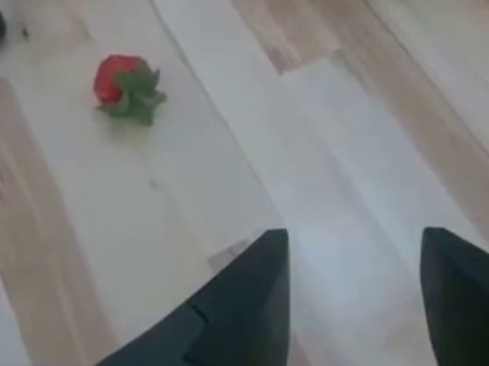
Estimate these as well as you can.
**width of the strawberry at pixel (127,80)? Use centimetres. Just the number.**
3.7

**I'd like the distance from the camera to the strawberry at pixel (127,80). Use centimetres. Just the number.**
29.9

